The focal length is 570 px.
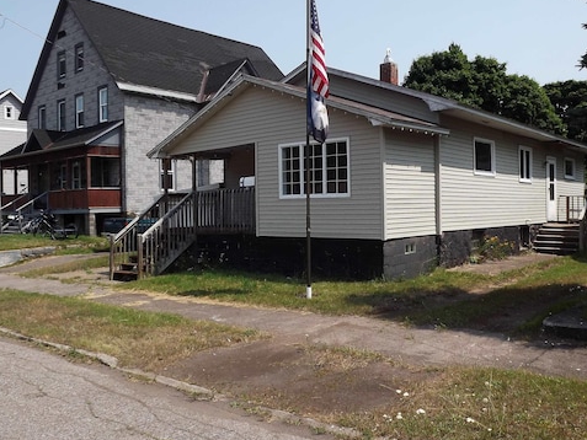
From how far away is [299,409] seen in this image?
5378 mm

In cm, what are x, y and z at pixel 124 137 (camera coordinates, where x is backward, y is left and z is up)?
(-2672, 782, 387)

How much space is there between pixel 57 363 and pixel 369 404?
14.2 feet

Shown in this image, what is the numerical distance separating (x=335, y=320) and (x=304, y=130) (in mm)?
5935

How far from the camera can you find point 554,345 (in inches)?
275

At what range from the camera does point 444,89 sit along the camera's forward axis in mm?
34594

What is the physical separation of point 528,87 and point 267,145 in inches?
1032

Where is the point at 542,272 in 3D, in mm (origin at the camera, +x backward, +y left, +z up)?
(-13885, -6143, -1289)

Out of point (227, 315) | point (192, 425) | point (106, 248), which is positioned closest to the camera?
point (192, 425)

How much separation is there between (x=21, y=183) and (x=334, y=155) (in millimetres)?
31196

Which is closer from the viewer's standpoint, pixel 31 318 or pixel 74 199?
pixel 31 318

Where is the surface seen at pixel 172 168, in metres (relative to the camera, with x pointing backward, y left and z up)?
(-28.56, 5.99, 2.55)

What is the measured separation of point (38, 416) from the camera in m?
5.44

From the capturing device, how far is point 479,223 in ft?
53.6

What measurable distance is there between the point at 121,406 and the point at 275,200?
30.7ft

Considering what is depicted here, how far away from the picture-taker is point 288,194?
569 inches

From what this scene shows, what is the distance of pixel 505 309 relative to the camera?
373 inches

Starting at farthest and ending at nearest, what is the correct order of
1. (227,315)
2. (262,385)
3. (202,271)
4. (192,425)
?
(202,271) → (227,315) → (262,385) → (192,425)

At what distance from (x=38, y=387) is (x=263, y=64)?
106 feet

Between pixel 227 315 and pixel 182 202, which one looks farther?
pixel 182 202

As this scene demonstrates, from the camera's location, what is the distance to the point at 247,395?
589 cm

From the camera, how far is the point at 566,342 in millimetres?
7104

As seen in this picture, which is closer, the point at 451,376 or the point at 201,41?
the point at 451,376
